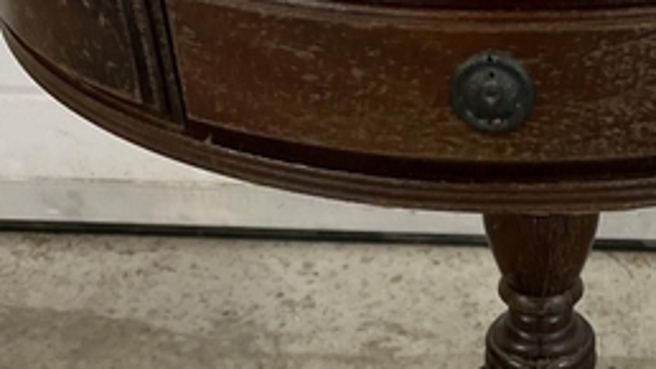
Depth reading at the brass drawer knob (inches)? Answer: 31.9 inches
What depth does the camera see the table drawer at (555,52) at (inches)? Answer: 31.7 inches
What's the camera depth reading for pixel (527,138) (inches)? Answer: 32.6 inches
